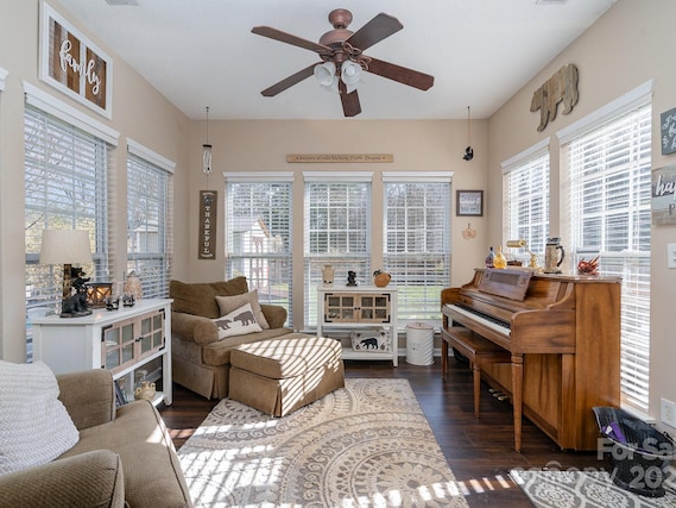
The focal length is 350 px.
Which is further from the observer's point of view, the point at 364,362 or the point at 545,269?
the point at 364,362

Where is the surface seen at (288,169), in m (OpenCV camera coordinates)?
(-0.60, -1.01, 4.18)

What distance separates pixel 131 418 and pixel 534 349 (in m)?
2.24

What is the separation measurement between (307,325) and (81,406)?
8.96 ft

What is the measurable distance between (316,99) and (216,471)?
327 centimetres

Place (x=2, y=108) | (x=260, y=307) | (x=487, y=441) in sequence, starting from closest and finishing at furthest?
(x=2, y=108), (x=487, y=441), (x=260, y=307)

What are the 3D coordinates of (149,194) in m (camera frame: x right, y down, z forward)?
(-1.85, -0.58, 3.41)

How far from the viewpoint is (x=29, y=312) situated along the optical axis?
2.10 meters

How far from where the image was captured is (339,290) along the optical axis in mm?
3836

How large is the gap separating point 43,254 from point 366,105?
306 centimetres

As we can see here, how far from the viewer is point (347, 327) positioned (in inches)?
157

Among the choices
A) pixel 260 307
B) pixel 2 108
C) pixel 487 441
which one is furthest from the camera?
pixel 260 307

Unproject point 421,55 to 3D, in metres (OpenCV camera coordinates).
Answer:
(0.67, -1.59, 2.78)

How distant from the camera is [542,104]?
2.99 metres

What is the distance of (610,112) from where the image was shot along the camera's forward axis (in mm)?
2252

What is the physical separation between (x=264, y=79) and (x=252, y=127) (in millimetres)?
1047

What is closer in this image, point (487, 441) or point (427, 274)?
point (487, 441)

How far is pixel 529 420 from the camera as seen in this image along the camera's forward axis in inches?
102

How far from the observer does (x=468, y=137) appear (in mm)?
4144

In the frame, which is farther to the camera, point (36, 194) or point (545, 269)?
point (545, 269)

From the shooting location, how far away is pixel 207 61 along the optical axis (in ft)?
9.53

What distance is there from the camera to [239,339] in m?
3.15

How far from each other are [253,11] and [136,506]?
2676 millimetres
